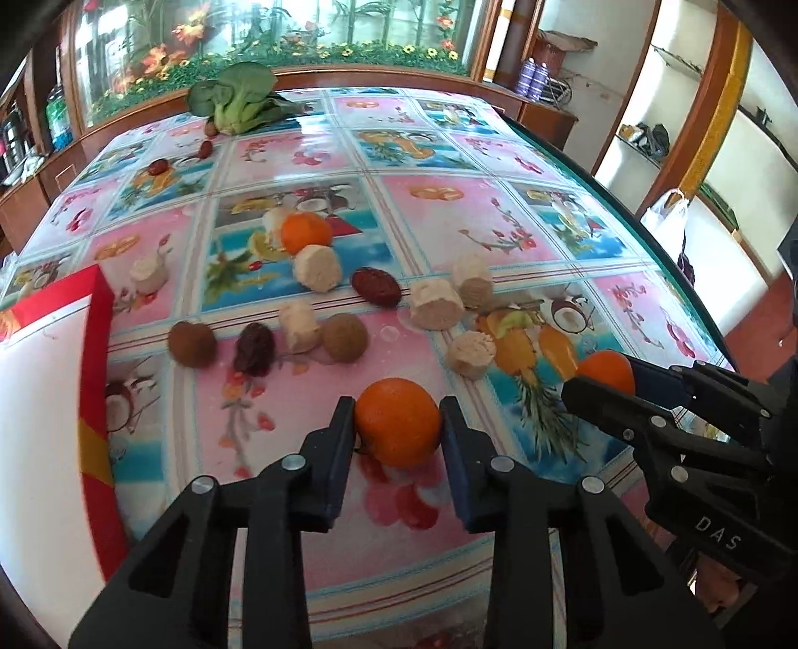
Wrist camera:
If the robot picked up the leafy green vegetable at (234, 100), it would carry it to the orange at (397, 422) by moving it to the right in the frame.
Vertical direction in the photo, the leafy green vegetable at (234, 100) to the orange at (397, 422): down.
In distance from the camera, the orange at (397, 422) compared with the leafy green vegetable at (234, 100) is closer.
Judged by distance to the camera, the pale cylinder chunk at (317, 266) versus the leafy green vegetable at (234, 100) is closer.
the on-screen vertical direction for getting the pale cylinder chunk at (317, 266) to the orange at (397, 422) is down
